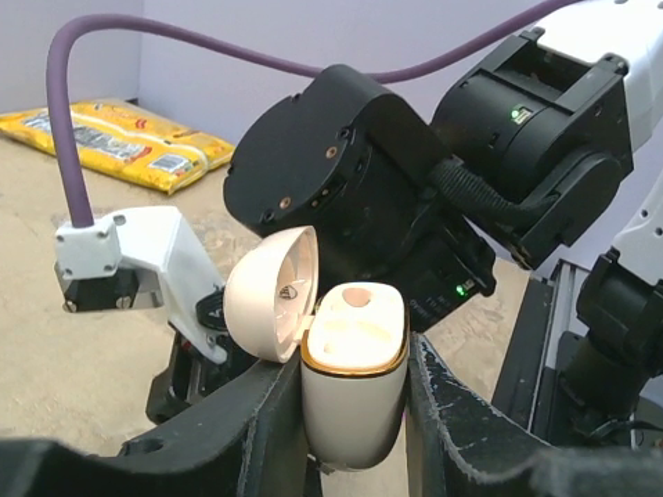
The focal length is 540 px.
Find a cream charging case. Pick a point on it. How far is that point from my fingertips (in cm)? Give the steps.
Where the fingertips would meet: pixel (358, 351), depth: about 14.8 cm
Cream charging case: pixel (353, 337), depth: about 11.4 cm
Ahead = object depth - fingertip depth = 11.4 - 14.8 = -3.4 cm
Right of the fingertips: about 0.1 cm
Down from the fingertips: about -0.9 cm
Straight-line distance = sqrt(ahead^2 + right^2 + down^2) = sqrt((-3.4)^2 + 0.1^2 + (-0.9)^2) = 3.5 cm
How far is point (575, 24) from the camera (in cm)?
24.0
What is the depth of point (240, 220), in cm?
18.1
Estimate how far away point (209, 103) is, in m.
0.854
